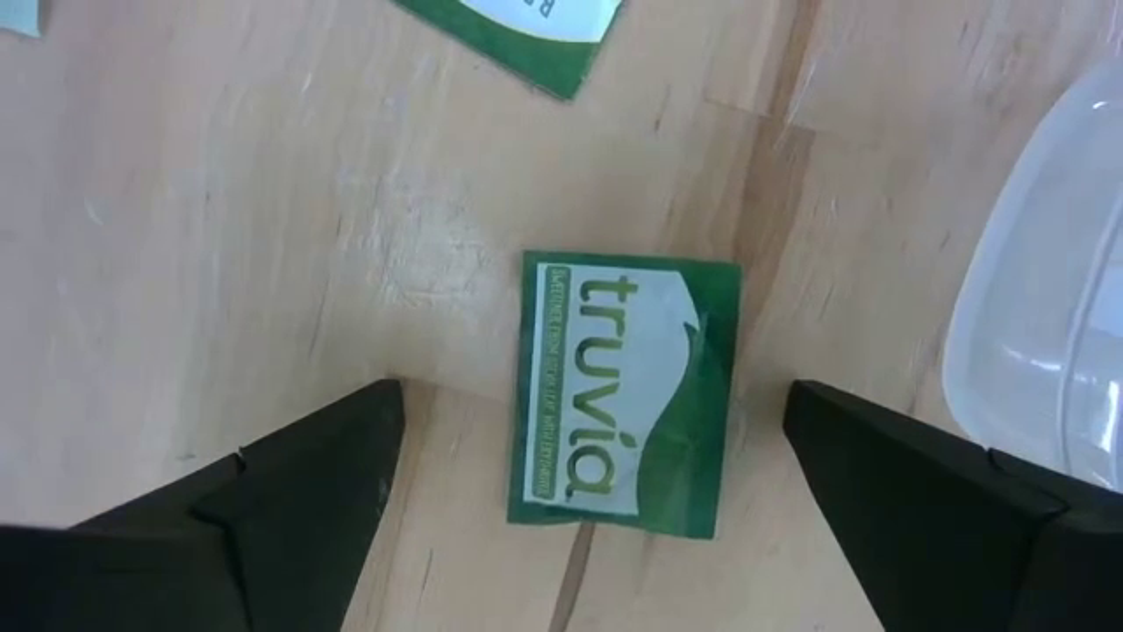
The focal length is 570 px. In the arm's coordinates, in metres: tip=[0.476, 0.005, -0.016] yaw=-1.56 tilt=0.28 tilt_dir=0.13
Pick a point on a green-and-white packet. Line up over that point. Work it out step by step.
Green-and-white packet: at (627, 395)
Spot straight below the gripper: (611, 414)
Offset right in the image ≈ 0.003 m
Offset up in the image ≈ 0.004 m
Image right, in the arm's axes = (cos(yaw), sin(yaw)) = (cos(-1.56), sin(-1.56)) = (0.011, -1.000)
Image up, in the arm's axes = (-sin(yaw), cos(yaw)) = (1.000, 0.011)
Move = offset right * image right + offset up * image up = 0.003 * (0.011, -1.000) + 0.004 * (1.000, 0.011) = (0.004, -0.003) m
Goal = tip + move = (0.476, 0.005) + (0.004, -0.003) = (0.480, 0.002) m
Distance to move = sqrt(0.004^2 + (-0.003)^2) = 0.005 m
Lined up before moving (within 0.02 m)? 0.005 < 0.02, so yes
